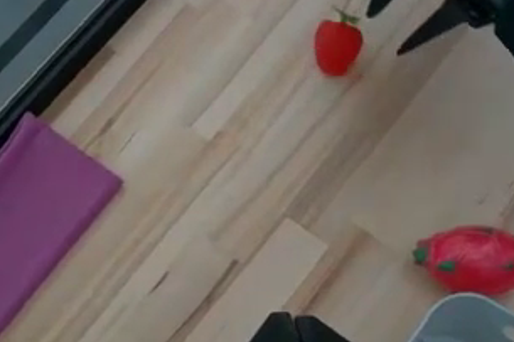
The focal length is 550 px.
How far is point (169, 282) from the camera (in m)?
0.43
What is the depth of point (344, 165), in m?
0.44
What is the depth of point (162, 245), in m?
0.44
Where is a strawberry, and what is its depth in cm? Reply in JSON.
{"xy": [337, 42], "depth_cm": 44.4}
